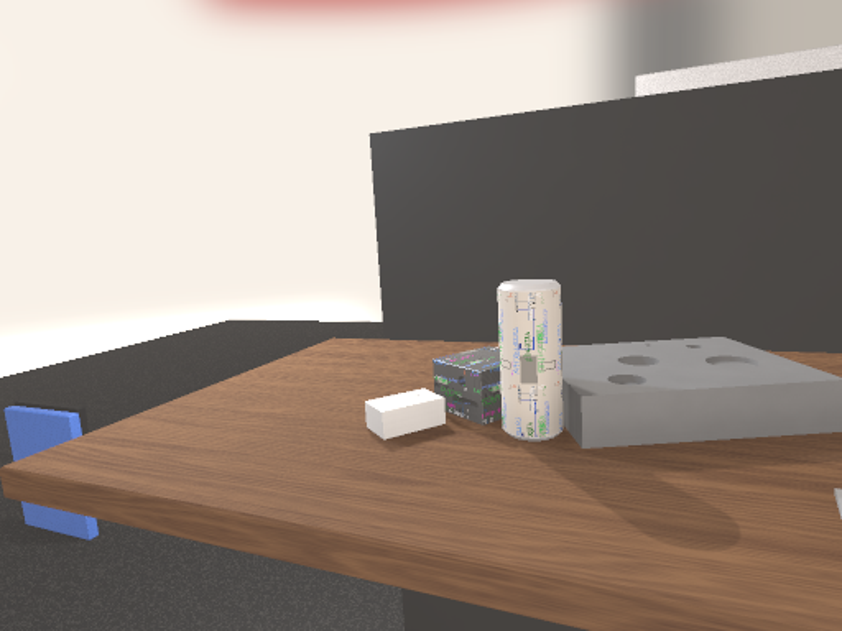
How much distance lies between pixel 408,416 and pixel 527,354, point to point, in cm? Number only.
13
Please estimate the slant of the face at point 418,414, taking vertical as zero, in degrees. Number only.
0
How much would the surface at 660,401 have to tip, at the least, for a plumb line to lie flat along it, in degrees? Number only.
0
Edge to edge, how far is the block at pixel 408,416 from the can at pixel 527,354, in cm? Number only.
6
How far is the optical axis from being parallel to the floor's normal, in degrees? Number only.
81
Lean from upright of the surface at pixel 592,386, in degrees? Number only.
90
